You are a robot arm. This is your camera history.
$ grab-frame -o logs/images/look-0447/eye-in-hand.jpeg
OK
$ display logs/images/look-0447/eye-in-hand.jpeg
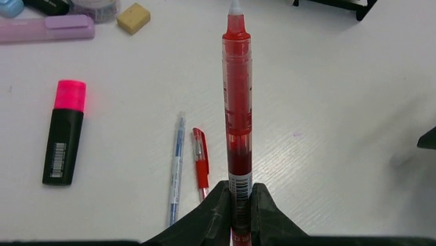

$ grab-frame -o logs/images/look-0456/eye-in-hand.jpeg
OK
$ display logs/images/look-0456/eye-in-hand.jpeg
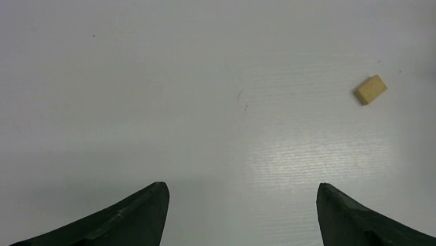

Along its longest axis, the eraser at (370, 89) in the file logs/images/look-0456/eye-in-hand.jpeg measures 3.6 cm.
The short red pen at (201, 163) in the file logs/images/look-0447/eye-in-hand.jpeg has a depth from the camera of 31.5 cm.
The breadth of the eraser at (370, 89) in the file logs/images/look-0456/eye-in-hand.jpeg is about 2.4 cm.
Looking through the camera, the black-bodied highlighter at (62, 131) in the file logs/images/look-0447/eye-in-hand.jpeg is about 28.8 cm away.
